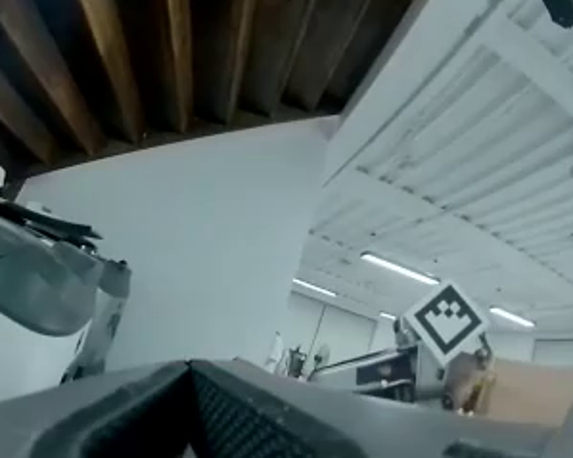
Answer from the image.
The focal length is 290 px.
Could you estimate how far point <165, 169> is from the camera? 150 centimetres
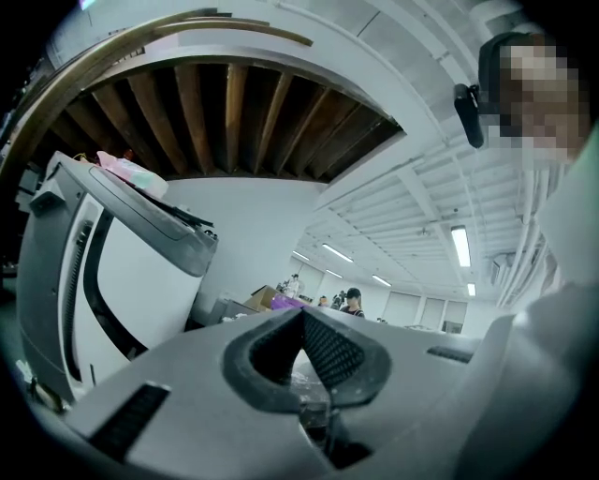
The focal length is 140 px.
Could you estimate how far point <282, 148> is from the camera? 121 centimetres
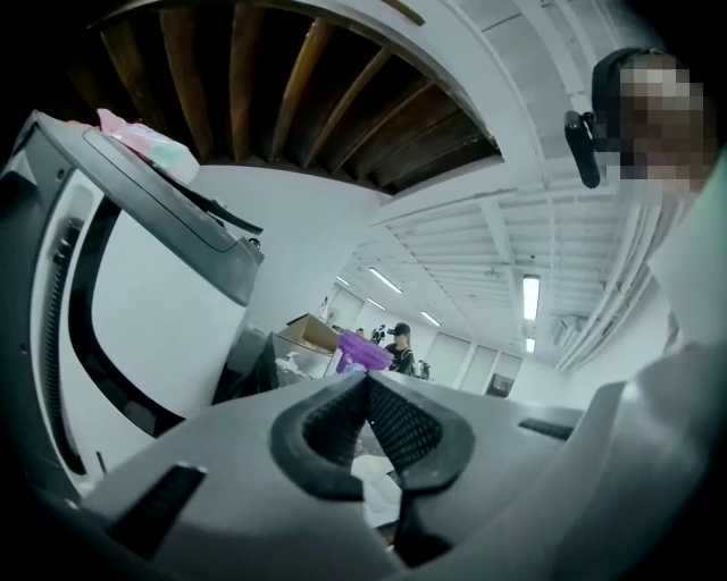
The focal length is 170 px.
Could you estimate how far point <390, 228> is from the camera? 269 centimetres
